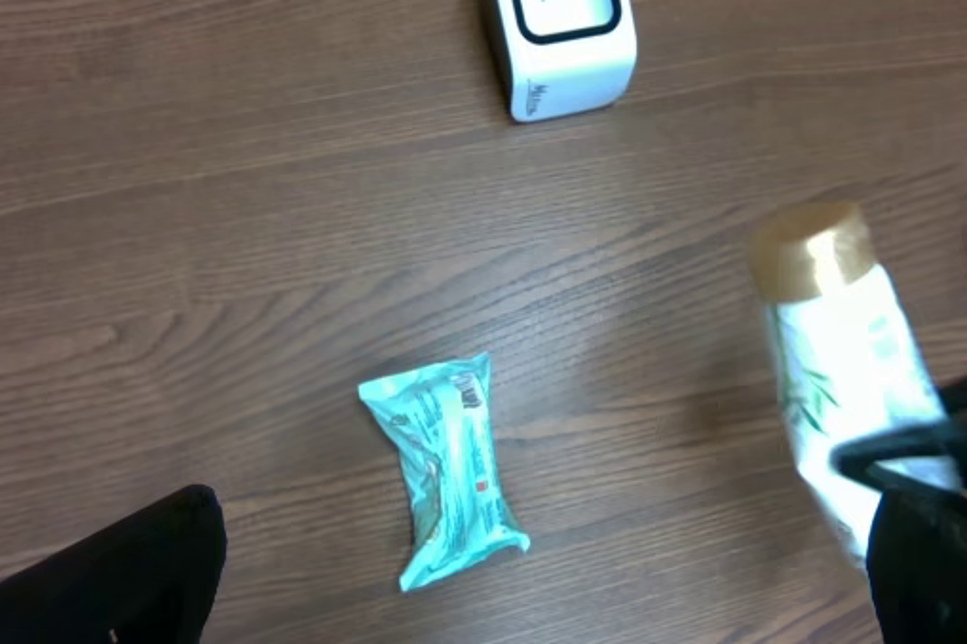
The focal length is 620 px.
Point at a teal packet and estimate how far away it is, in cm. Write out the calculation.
Position in the image: (430, 399)
Opposite edges: (422, 369), (465, 567)
Size in the image = √((465 − 422)² + (567 − 369)²) = 203 px
True size ≈ 12.1 cm
Distance from the camera = focal length × true size / size in the image = 620 × 12.1 / 203 = 37.0 cm
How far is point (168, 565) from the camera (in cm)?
8.1
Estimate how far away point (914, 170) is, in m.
0.499
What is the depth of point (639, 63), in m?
0.481
